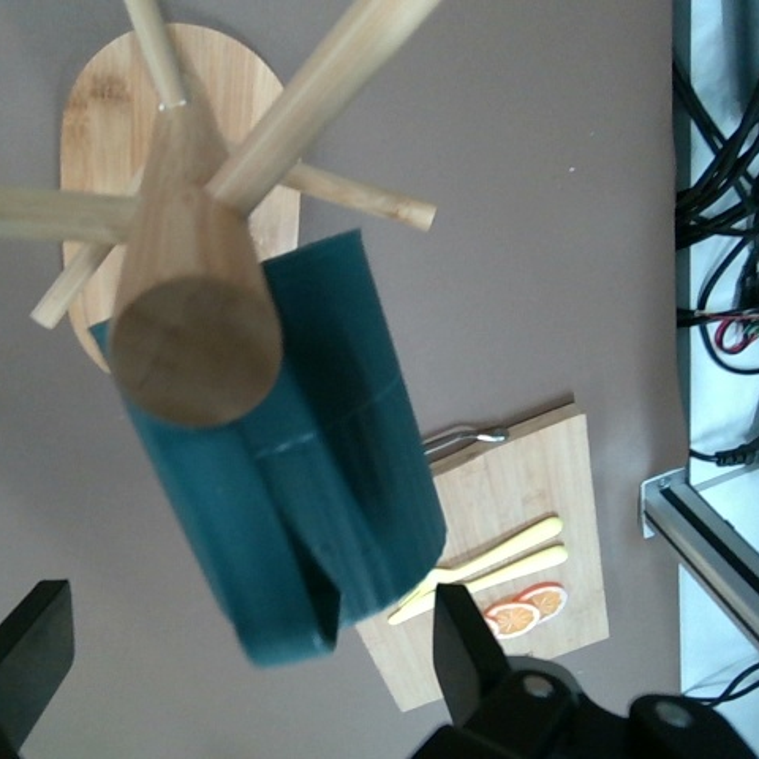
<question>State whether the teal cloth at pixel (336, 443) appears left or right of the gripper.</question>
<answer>right</answer>
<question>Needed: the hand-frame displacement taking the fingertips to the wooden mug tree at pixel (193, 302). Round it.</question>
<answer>left 0 cm, up 8 cm, back 7 cm</answer>
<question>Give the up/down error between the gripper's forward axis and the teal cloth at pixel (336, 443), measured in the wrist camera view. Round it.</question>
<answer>up 5 cm</answer>
